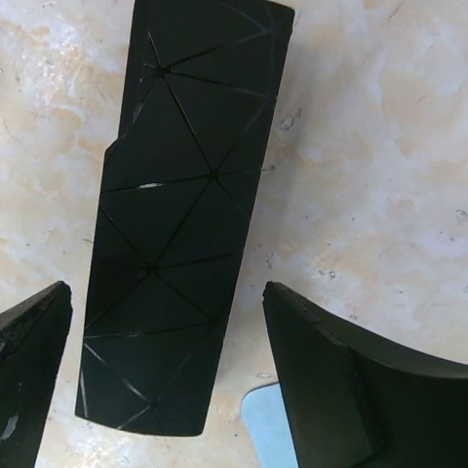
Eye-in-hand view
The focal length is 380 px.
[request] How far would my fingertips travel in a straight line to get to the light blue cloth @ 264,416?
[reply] 8.9 centimetres in a straight line.
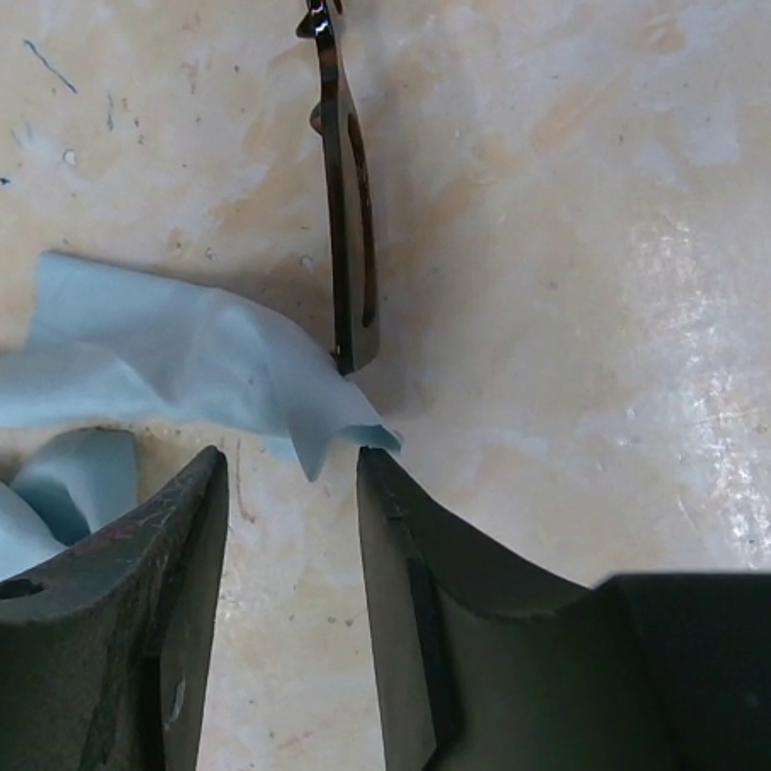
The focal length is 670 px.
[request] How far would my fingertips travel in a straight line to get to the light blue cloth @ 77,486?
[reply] 9.5 centimetres in a straight line.
